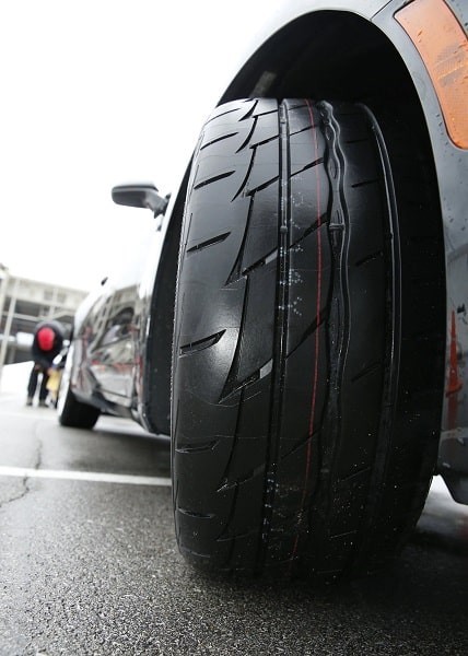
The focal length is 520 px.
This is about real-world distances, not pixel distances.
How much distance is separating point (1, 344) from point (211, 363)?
20.9 metres

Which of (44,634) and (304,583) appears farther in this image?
(304,583)

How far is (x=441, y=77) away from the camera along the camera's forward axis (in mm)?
713

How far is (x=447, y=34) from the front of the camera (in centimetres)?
71

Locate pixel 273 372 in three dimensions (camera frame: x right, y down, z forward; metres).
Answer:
(0.07, 0.08, 0.88)

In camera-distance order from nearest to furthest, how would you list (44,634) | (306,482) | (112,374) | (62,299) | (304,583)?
(44,634) < (306,482) < (304,583) < (112,374) < (62,299)

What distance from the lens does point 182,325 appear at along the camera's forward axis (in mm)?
978

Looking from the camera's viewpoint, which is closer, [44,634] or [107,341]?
[44,634]

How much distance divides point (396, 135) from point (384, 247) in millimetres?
271

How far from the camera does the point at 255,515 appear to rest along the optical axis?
36.1 inches

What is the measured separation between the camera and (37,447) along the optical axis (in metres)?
2.66

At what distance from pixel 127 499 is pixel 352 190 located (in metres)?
1.32

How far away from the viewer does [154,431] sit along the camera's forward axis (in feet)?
5.15

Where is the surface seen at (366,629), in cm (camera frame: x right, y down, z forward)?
(23, 52, 89)

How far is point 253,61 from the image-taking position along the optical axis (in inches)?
50.2

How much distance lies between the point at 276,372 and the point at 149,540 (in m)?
0.70

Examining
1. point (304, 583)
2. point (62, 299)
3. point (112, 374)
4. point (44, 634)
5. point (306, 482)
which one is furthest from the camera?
point (62, 299)

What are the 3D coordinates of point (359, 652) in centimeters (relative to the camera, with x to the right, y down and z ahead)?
(20, 51, 80)

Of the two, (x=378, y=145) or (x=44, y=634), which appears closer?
(x=44, y=634)

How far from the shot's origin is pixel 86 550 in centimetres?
117

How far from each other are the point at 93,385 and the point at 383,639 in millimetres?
1829

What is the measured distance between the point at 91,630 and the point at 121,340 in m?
1.28

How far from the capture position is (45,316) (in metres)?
18.5
